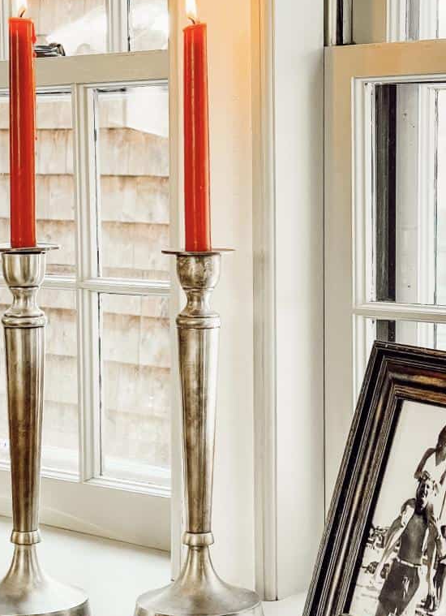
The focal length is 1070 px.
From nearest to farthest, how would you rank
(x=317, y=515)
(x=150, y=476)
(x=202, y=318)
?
1. (x=202, y=318)
2. (x=317, y=515)
3. (x=150, y=476)

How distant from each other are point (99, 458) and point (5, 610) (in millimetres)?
452

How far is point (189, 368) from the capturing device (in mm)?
1166

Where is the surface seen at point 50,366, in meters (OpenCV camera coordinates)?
(-0.28, 0.09, 1.72)

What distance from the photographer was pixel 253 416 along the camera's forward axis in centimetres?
132

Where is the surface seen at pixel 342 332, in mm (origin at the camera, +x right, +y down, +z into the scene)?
(151, 31, 1342)

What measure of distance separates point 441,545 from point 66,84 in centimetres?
92

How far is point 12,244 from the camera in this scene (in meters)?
1.19

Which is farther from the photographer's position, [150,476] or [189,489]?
[150,476]

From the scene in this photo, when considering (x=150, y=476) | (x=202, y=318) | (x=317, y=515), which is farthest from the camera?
(x=150, y=476)

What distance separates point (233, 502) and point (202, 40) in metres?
0.55

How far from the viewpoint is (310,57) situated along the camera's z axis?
1319 mm

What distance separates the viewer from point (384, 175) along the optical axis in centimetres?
134

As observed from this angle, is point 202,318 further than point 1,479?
No

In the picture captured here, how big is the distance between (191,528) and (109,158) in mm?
652

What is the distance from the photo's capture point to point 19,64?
1.16m

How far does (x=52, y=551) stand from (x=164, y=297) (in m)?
0.40

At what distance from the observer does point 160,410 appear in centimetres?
162

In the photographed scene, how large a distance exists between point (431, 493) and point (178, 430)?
387 millimetres

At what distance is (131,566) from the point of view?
148 centimetres

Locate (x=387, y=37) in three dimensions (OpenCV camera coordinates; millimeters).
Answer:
(201, -331, 1305)

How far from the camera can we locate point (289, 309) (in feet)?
4.31

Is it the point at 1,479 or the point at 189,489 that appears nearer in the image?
the point at 189,489
